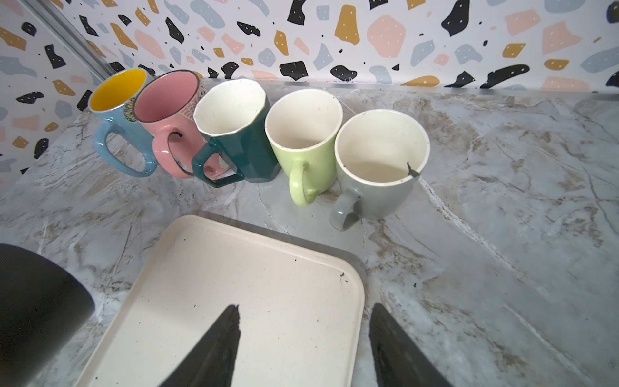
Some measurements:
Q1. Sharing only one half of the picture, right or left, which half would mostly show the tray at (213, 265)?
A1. left

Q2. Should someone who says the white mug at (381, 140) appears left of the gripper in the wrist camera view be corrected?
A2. yes

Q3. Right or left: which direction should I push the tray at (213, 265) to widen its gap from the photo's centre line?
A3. left

